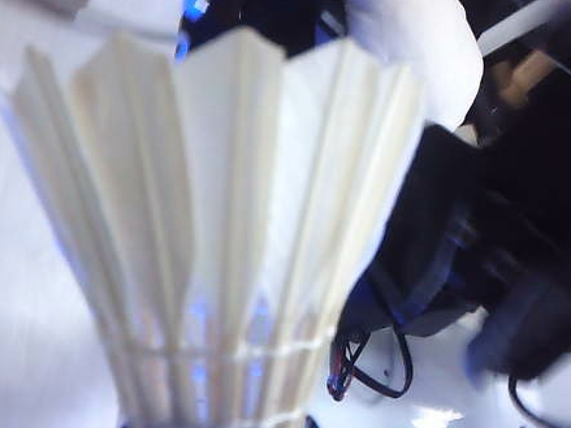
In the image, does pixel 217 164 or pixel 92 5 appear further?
pixel 92 5

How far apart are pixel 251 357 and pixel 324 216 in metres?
0.02

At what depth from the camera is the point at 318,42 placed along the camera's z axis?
105.5 centimetres

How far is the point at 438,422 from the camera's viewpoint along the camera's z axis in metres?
0.52

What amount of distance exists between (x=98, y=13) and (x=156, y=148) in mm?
394

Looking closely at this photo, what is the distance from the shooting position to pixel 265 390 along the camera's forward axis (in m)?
0.08

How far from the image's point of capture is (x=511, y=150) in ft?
0.79

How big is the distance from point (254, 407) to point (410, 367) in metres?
0.46

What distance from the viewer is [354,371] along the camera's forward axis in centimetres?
45.8

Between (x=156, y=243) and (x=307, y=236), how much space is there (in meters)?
0.02

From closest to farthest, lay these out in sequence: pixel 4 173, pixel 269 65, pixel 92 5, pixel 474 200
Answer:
pixel 269 65 < pixel 474 200 < pixel 4 173 < pixel 92 5

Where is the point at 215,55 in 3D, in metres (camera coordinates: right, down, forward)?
(-0.009, -0.020, 0.072)

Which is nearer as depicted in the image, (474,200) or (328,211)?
(328,211)

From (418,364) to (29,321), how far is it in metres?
0.34

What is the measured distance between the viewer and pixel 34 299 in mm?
318

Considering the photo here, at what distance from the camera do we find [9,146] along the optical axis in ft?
1.11

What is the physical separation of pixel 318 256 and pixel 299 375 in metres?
0.02

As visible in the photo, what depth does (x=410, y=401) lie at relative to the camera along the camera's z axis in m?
0.50

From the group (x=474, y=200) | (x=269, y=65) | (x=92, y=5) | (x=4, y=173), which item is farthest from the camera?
(x=92, y=5)

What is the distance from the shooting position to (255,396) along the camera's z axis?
0.08m

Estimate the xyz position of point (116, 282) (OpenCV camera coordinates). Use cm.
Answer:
(-2.3, 1.0, 8.2)

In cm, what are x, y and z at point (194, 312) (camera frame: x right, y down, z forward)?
(-1.2, 1.3, 8.0)

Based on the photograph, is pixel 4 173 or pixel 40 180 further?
pixel 4 173
